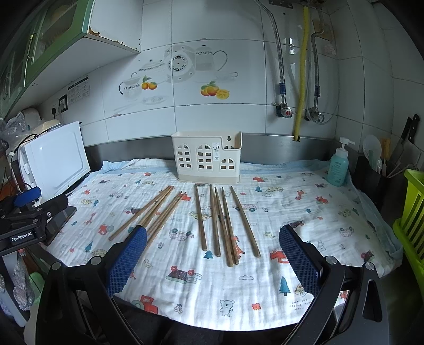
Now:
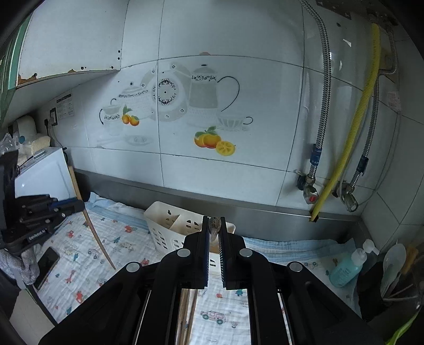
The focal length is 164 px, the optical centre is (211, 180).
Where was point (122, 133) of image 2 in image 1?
[141, 97]
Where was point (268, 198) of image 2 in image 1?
[258, 127]
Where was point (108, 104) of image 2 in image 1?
[129, 78]
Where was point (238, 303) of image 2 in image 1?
[261, 195]
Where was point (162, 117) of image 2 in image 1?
[176, 80]
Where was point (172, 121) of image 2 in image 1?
[183, 81]
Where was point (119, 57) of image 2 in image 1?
[140, 43]
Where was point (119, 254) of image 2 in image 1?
[143, 188]
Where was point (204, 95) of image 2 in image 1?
[205, 62]
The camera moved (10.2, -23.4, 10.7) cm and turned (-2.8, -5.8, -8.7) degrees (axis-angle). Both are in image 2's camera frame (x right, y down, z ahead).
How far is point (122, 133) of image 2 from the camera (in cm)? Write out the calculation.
Same point in image 1: (141, 97)
Lens distortion: too large to triangulate
Depth by eye: about 41.9 cm
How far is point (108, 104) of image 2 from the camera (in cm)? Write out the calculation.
Same point in image 1: (129, 78)
Lens distortion: too large to triangulate
Depth by eye: about 37.8 cm
